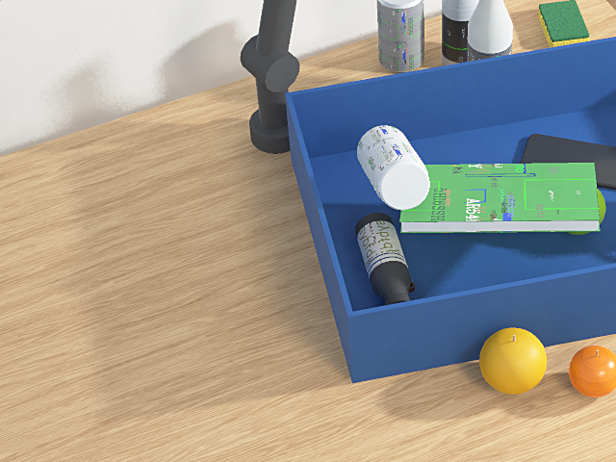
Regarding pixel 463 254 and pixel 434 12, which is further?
pixel 434 12

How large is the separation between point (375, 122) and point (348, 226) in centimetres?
16.2

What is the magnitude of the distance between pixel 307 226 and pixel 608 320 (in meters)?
0.417

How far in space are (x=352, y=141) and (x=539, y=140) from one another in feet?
0.828

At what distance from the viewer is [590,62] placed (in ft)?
6.919

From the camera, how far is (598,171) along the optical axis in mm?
2072

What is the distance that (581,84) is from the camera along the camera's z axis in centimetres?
213.4

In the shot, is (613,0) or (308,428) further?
(613,0)

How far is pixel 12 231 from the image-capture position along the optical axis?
6.810ft

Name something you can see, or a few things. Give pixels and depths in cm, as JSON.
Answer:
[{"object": "jar", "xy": [393, 167], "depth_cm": 187.1}, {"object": "bottle", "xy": [383, 258], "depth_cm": 192.9}]

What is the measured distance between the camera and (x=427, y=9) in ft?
8.154

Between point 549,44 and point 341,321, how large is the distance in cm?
63.9

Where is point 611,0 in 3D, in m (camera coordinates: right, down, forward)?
(0.708, -0.537, 3.656)

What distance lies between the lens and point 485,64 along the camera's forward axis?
6.814 feet

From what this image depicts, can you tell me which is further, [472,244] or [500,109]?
[500,109]

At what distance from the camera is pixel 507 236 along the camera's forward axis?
201.1 cm

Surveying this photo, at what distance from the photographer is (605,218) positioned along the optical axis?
202.3 centimetres

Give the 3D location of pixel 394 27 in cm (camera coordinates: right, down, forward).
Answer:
(12.0, -28.5, 219.3)
